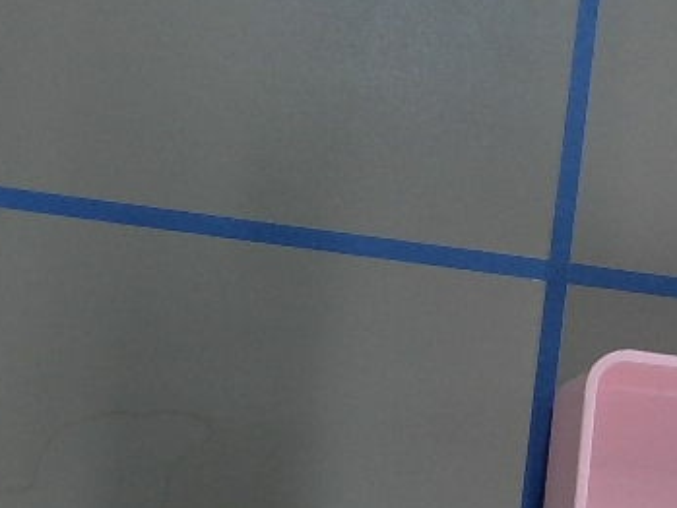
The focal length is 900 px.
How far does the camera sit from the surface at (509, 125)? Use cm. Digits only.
44.0
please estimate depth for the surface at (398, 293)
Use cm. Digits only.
43.1
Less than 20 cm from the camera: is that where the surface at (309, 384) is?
No
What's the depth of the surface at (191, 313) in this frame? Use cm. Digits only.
43.4
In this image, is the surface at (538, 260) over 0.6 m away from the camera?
No
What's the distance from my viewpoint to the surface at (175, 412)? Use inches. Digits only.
16.8
